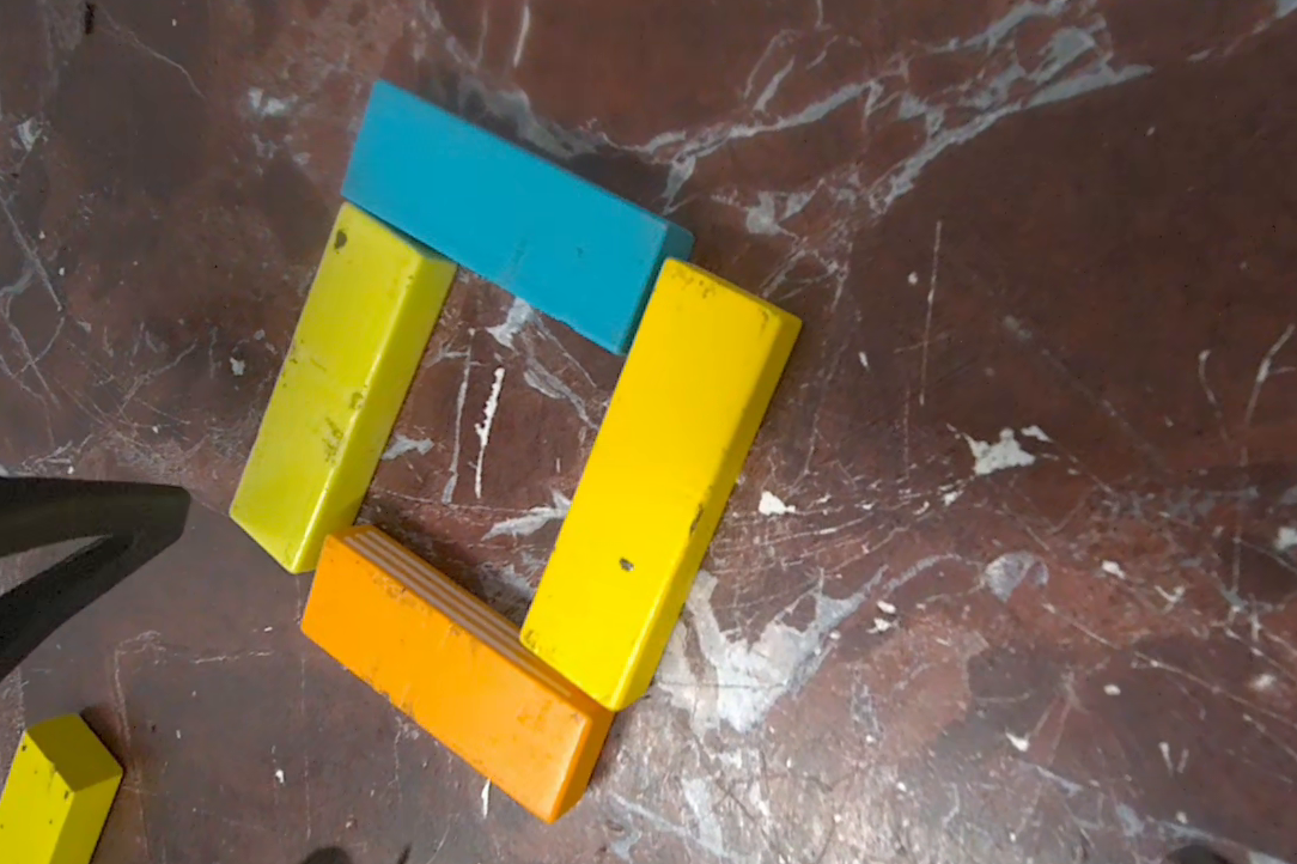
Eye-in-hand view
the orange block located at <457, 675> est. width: 0.03 m
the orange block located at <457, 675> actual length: 0.09 m
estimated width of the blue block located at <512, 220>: 0.03 m
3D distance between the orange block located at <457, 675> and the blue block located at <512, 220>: 0.10 m
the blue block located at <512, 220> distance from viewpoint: 0.19 m
